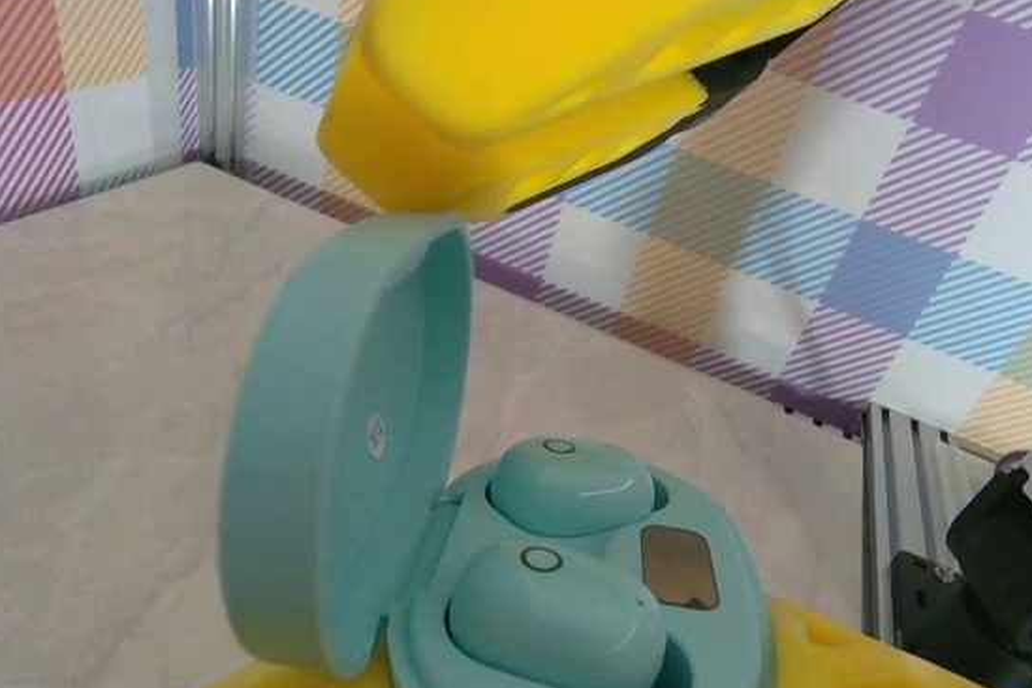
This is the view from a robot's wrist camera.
[request] Give me the width of the earbud seen at (555, 617), please. Measure in millimeters.
[reply] About 13 millimeters.
[request] Give me a length estimate for the earbud seen at (555, 617). Measure in millimeters.
[reply] About 20 millimeters.
[request] For the log: distance between the earbud seen at (555, 617) and the light blue charging case seen at (350, 542)? Measure in millimeters.
[reply] About 22 millimeters.
